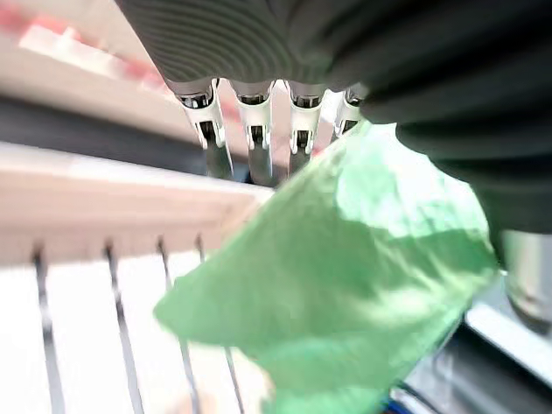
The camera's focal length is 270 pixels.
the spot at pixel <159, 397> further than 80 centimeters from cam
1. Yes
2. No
2.
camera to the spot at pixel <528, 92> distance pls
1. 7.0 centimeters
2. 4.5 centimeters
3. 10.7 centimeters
2.
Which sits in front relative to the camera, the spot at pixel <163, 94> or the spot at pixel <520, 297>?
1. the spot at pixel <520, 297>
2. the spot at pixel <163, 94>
1.
